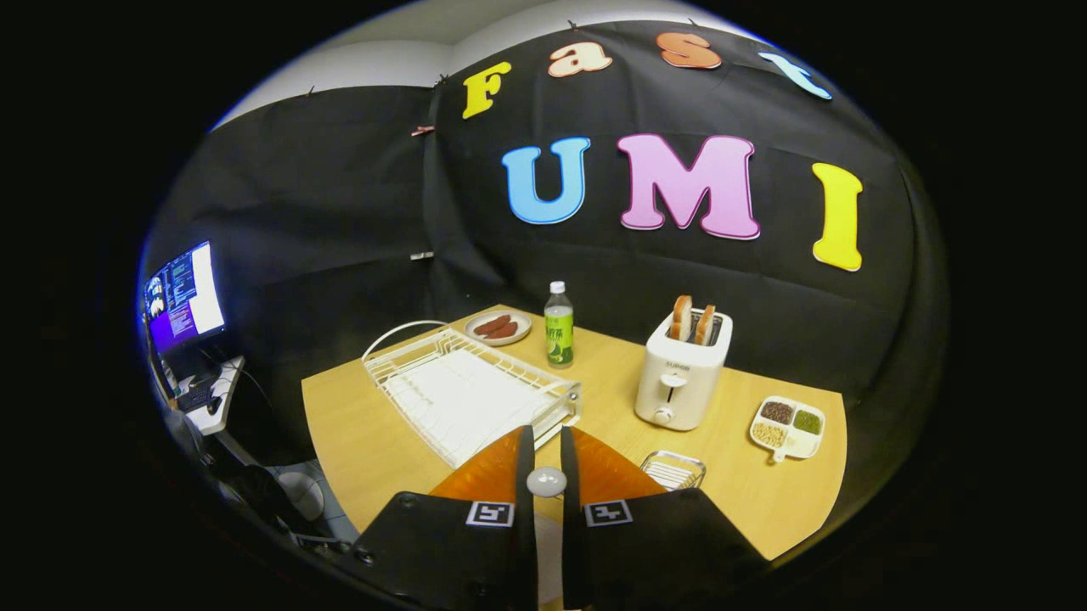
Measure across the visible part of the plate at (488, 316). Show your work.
Real span: about 19.3 cm
Opposite edges: (464, 327), (530, 327)
Span in the image = 530 - 464 = 66 px
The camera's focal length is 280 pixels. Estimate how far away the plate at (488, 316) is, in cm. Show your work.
Distance = focal length * real span / span in the image = 280 * 19.3 / 66 = 81.9 cm
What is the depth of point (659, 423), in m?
0.39
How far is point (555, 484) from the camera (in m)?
0.08
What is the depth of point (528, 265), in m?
0.85
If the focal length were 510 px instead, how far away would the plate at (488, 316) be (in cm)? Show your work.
Distance = focal length * real span / span in the image = 510 * 19.3 / 66 = 149.1 cm
